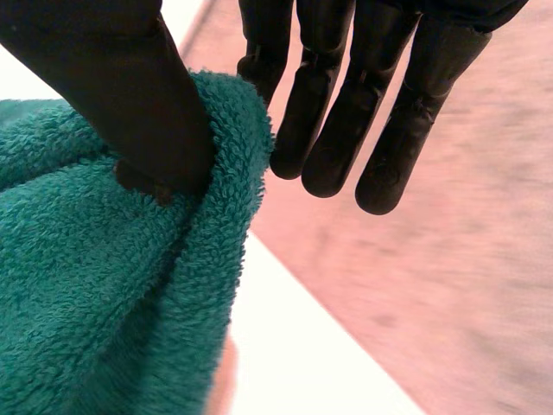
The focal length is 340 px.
Give an estimate of the distance between point x=403, y=244 and point x=327, y=295. Give it in cm. ~17.5 cm
Guess how far point x=403, y=244 is from the lens. Give it in cm. ~59.4 cm
Any idea how far point x=277, y=106 is from point x=495, y=339, in cm? ~57.4 cm
How far off is point x=530, y=366 from whoever took this picture, in cm? ~49.7 cm
what depth is point x=467, y=386 at
Give it in cm. ~53.5 cm
